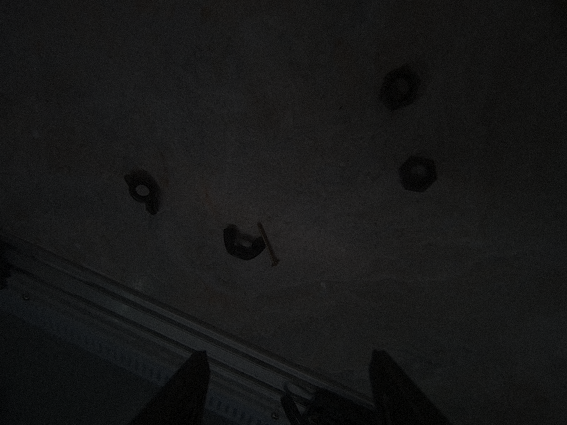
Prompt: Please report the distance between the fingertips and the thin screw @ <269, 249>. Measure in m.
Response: 0.127

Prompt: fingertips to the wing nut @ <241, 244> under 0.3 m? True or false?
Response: True.

